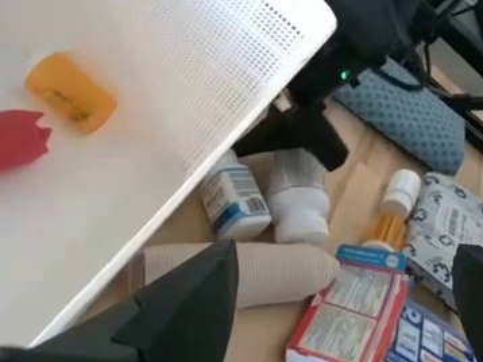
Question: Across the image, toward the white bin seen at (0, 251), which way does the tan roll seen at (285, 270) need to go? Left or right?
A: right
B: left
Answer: B

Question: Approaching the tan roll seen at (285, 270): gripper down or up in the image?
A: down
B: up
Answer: A

